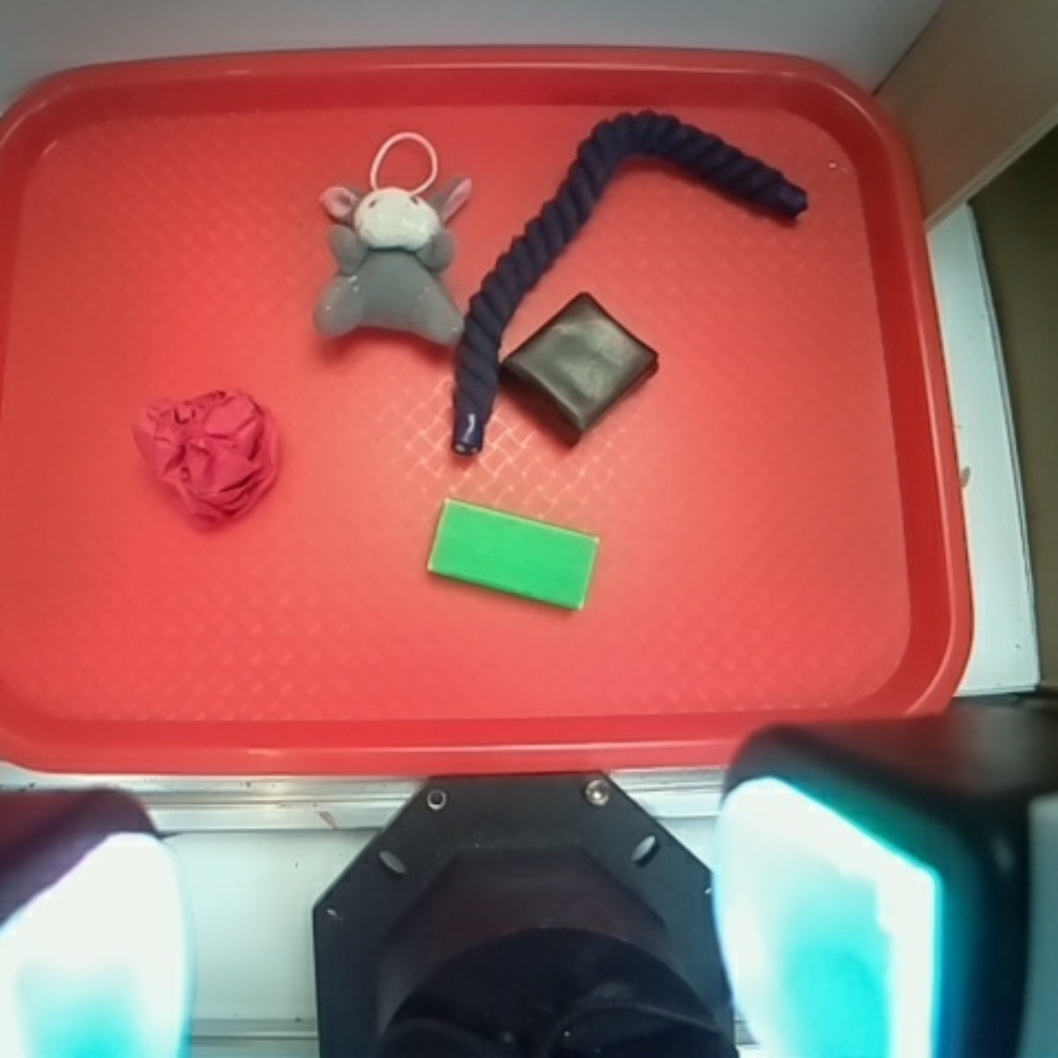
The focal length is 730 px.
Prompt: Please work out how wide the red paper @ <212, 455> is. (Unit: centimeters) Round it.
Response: 5 cm

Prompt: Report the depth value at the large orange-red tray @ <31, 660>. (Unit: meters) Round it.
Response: 0.28 m

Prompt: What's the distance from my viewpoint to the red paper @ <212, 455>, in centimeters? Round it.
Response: 26 cm

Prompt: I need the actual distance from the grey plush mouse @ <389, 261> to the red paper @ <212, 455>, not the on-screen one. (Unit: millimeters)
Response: 95 mm

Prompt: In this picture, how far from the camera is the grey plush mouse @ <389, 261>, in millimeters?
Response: 265 mm

